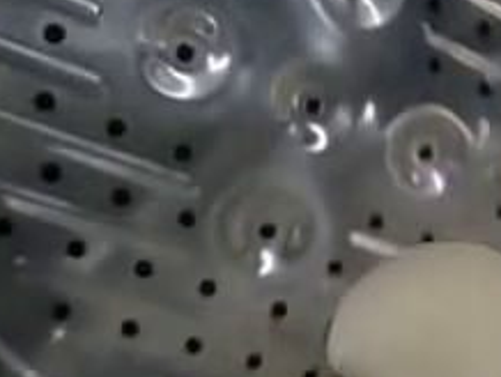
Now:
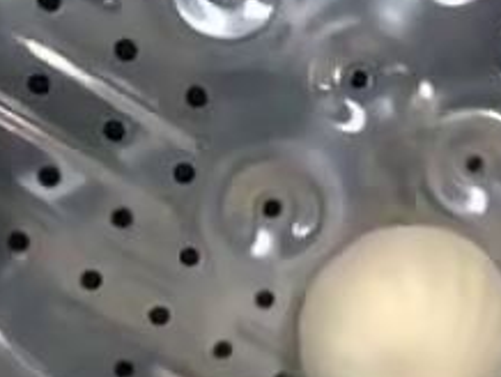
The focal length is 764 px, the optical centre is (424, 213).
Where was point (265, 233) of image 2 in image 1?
[267, 252]
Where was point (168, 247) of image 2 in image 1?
[188, 284]
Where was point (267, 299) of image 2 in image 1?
[282, 308]
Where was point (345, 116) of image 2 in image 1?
[311, 138]
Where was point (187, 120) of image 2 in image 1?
[180, 174]
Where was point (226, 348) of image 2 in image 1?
[257, 359]
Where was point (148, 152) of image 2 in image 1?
[153, 209]
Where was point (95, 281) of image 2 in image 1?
[133, 329]
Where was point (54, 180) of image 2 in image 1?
[80, 251]
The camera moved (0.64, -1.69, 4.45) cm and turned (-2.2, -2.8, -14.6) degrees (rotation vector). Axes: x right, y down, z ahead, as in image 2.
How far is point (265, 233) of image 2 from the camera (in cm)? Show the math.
Same point in image 1: (267, 252)
Lens distortion: small
Corrected for the turn = (267, 252) rotated by (2.2, 2.8, 14.6) degrees = (304, 187)
Disparity in y = 187 - 233 = -46 px
Pixels from centre = 187 - 213 = -26 px
Depth = (focal length × move down - pixels from centre × move ahead) / disparity = (764 × (-1.69) - (-26) × 4.45) / (-46) = (-1291.16 - (-115.7)) / (-46) = -1175.46 / (-46) = 25.6 cm
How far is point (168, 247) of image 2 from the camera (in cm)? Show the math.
Same point in image 1: (188, 284)
Lens distortion: small
Corrected for the turn = (188, 284) rotated by (2.2, 2.8, 14.6) degrees = (222, 198)
Disparity in x = 222 - 168 = 54 px
Pixels from centre = 222 - 424 = -202 px
Depth = (focal length × move right - pixels from centre × move ahead) / disparity = (764 × 0.64 - (-202) × 4.45) / 54 = (488.96 - (-898.9)) / 54 = 1387.86 / 54 = 25.7 cm
